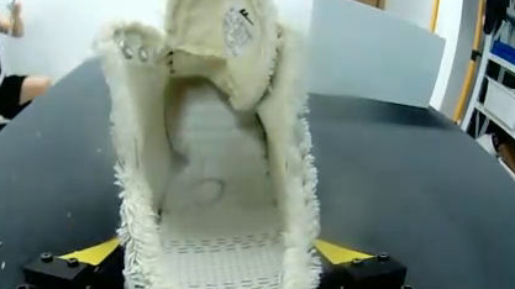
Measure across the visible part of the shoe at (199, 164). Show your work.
Physical size ≈ 7.5 cm
Endpoints: (115, 174), (311, 153)
Size in the image = sqrt((311 - 115)^2 + (174 - 153)^2) = 197 px
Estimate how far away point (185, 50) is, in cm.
16.0
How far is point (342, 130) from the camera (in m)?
0.252
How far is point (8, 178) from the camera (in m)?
0.155
